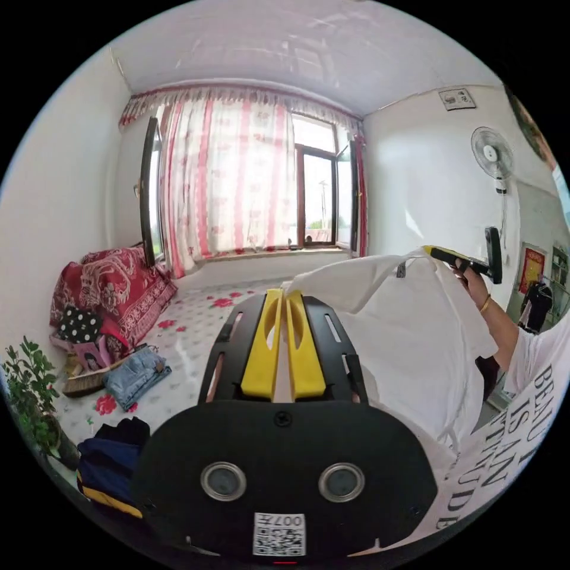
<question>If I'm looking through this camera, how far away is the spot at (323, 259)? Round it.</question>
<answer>99 inches</answer>
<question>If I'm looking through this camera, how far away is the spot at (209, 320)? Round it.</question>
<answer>53 inches</answer>
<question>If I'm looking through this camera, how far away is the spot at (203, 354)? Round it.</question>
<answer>37 inches</answer>
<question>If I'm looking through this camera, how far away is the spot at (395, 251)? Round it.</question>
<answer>82 inches</answer>
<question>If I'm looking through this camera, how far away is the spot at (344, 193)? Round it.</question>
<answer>92 inches</answer>
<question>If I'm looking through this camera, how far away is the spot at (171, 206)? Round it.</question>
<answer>56 inches</answer>
